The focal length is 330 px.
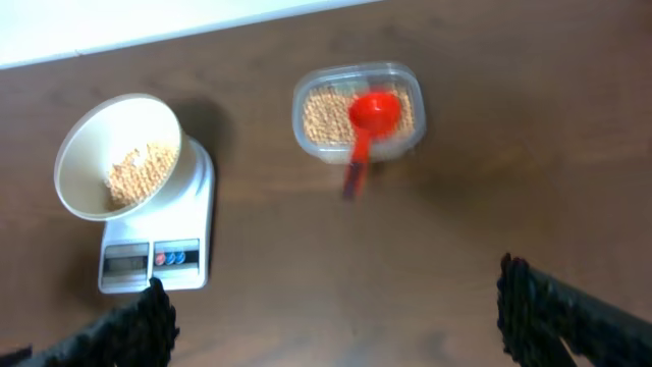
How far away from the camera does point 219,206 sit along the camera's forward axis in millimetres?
468

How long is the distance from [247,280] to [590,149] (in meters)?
0.468

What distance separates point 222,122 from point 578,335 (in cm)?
52.1

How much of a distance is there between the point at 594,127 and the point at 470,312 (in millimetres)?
294

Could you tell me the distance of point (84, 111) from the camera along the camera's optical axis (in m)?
0.585

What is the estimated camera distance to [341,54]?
0.542 m

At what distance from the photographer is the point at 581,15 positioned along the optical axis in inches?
19.65

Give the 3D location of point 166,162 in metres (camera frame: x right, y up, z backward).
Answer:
(-0.216, 0.027, -0.456)

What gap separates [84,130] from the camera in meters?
0.432

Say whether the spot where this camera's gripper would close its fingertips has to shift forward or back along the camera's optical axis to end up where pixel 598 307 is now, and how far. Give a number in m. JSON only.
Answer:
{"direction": "back", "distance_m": 0.031}

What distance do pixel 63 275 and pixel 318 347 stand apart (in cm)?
37.6

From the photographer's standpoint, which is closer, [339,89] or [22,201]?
[339,89]

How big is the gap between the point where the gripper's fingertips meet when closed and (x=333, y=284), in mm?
320

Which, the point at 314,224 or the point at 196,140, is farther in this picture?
the point at 196,140

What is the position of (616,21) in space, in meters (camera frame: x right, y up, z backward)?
(0.435, 0.236, -0.485)

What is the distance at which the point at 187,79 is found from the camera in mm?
575

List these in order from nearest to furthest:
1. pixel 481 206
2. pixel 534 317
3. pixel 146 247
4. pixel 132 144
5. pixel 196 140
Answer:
pixel 534 317 → pixel 481 206 → pixel 146 247 → pixel 132 144 → pixel 196 140

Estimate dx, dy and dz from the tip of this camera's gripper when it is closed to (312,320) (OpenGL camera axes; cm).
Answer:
(-1.2, -12.9, -29.5)

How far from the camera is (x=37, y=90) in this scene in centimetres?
62.8

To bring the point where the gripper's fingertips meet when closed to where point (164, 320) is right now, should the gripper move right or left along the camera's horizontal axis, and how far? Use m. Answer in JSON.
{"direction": "left", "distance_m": 0.046}

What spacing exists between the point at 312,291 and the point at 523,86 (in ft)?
1.336

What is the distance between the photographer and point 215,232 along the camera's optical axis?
0.453 metres

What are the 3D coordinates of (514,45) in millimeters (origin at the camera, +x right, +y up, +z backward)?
(291, 207, -497)

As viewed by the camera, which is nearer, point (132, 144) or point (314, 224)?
point (314, 224)

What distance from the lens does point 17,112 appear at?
0.612m

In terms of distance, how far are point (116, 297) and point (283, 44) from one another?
0.463m

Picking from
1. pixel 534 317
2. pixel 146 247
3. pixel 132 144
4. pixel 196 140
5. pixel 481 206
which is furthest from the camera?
pixel 196 140
